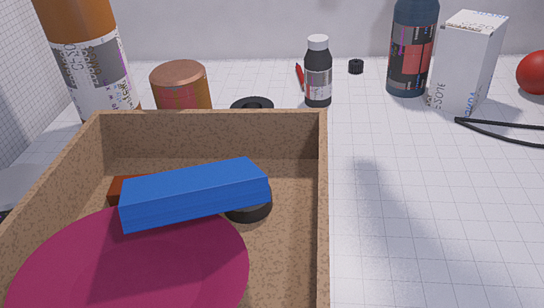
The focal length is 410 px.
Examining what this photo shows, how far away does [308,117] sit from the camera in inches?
19.58

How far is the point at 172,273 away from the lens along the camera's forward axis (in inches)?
13.90

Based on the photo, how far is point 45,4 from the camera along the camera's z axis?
479 millimetres

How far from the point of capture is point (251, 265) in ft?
1.342

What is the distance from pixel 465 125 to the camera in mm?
572

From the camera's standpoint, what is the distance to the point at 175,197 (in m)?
0.339

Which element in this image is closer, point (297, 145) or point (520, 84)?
point (297, 145)

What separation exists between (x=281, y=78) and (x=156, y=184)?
16.16 inches

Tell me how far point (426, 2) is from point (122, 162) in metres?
0.471

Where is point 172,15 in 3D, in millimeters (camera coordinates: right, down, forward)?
(-186, -260, 770)

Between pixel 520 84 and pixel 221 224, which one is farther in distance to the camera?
pixel 520 84

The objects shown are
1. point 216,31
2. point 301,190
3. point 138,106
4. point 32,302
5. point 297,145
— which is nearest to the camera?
point 32,302

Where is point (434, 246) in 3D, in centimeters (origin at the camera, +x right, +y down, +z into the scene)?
(16.5, 9.4, 41.5)

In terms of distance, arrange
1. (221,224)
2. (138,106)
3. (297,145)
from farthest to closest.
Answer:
(138,106)
(297,145)
(221,224)

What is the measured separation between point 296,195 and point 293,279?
0.117 meters

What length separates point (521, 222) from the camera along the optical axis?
43.3cm

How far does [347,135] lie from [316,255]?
0.219 m

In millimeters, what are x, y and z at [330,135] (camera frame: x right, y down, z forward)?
(83, -26, 581)

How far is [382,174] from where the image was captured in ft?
1.665

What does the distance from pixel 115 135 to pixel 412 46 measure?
17.16 inches

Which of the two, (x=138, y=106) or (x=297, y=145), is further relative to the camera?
(x=138, y=106)

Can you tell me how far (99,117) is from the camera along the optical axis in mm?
526

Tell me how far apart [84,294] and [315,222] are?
234mm
